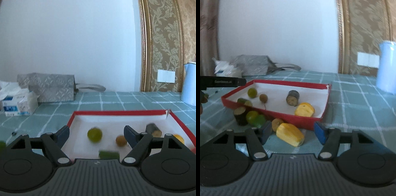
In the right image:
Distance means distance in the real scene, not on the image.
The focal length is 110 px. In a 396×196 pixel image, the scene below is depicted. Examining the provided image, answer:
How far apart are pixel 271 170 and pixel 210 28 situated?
148.1 cm

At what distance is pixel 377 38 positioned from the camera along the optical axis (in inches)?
21.47

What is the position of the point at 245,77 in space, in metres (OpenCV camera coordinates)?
(-0.321, -0.123, 0.626)

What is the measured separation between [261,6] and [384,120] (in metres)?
1.128

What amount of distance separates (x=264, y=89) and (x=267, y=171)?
41.2 centimetres

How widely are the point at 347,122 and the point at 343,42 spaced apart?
58.7 centimetres

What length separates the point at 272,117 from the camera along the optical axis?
0.800 ft

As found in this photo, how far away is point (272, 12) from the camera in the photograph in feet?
2.358

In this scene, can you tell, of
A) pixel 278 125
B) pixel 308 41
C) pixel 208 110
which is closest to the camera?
pixel 278 125

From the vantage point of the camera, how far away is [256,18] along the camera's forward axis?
2.512ft

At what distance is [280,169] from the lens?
4.6 centimetres

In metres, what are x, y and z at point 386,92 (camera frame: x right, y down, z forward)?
(0.399, -0.021, 0.393)

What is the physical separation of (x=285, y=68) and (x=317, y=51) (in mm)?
278

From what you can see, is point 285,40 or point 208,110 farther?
point 285,40

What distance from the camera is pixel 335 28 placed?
674 mm

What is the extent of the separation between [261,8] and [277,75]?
27.07 inches

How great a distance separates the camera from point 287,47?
0.827m

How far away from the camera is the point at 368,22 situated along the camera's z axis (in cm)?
51.9

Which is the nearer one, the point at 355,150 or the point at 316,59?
the point at 355,150

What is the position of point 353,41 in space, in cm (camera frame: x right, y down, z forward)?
(37.1, -36.4, 60.9)

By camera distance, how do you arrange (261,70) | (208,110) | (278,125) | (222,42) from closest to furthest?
(278,125) → (208,110) → (261,70) → (222,42)

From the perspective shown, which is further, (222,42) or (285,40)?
(222,42)

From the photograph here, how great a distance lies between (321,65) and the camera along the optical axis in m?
0.823
